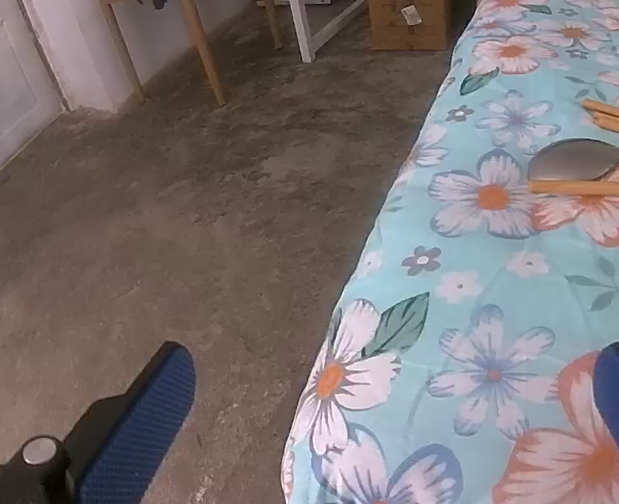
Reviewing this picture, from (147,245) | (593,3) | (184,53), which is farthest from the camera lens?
(184,53)

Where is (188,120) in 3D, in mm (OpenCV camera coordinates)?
(-344, -354, 1308)

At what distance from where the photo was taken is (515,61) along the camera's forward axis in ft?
0.98

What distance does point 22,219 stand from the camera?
1188 millimetres

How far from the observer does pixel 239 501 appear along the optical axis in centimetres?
62.7

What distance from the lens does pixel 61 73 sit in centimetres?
143.2

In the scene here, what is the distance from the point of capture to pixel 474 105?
28.4cm

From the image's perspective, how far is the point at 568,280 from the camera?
180 mm

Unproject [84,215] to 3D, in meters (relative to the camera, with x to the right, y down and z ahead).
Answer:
(-0.558, -0.079, 1.128)

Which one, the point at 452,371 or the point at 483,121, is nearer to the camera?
the point at 452,371

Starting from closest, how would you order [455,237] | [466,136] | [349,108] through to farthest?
1. [455,237]
2. [466,136]
3. [349,108]

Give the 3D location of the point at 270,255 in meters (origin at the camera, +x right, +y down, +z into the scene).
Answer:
(-0.072, 0.007, 0.914)

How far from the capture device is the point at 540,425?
5.94 inches

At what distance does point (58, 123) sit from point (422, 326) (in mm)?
1671

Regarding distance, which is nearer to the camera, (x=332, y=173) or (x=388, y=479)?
(x=388, y=479)

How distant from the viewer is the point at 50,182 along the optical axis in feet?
4.17

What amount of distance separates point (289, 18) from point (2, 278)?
4.222 feet

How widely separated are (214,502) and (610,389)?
0.66m

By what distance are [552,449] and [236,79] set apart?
1.42 metres

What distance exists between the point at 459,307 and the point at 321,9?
170.3cm

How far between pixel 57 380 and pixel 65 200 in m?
0.55

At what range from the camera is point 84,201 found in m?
1.17

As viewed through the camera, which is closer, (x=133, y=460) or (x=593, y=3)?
(x=133, y=460)
